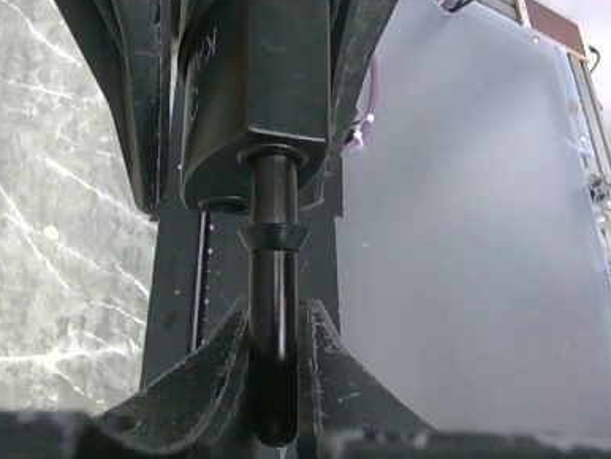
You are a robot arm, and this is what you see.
[request] Tell me how far into the scene the surface at (247, 48) sits, measured from the camera. Give it in centimetres. No need to be exact. Leave out the unit.
[reply] 11
[request] From where the camera stands, is the surface at (2, 292) or the surface at (515, 211) closer?
[reply] surface at (2, 292)
[request] From where the camera is, is the surface at (567, 423) the more distant one compared to the surface at (244, 440)? (yes/no)
[reply] Yes
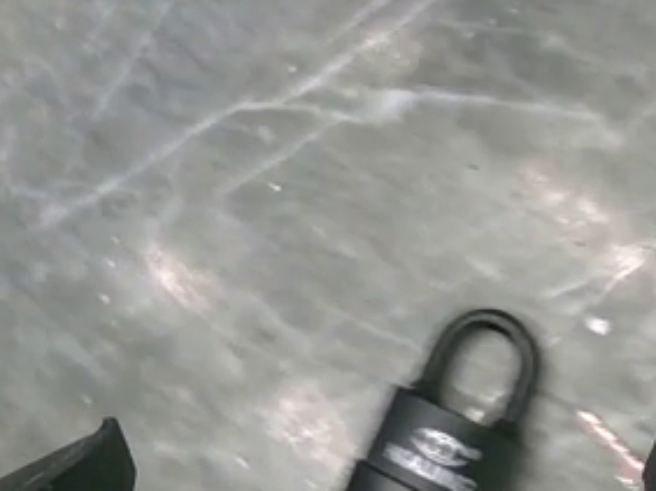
[request] Tell me how far into the scene the padlock @ (447, 440) sits, measured from the camera. Give it in centimetres. No need to be exact. Leave out the unit.
[reply] 32
[request] From where the camera stands, is the surface at (243, 89) or the surface at (496, 389) closer?
[reply] surface at (496, 389)
[request] From where the camera is, is the surface at (647, 226) the more distant one compared to the surface at (87, 147)? (yes/no)
[reply] No
